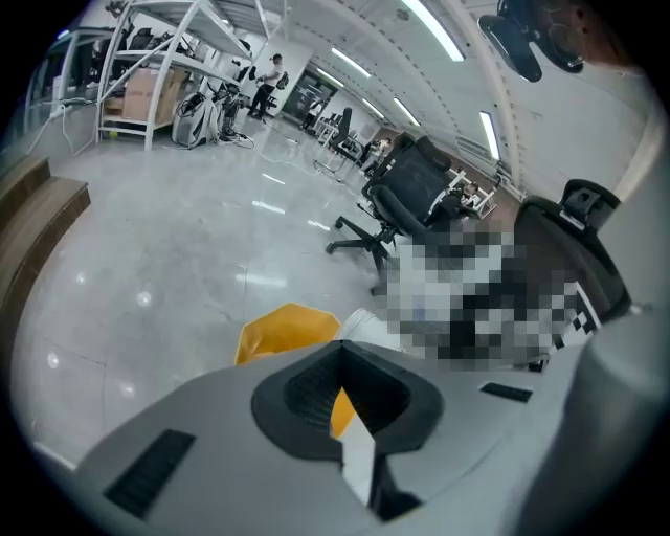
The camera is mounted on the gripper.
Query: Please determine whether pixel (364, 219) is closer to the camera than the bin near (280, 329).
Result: No.
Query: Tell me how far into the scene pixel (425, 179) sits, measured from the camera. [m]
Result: Around 1.076 m.
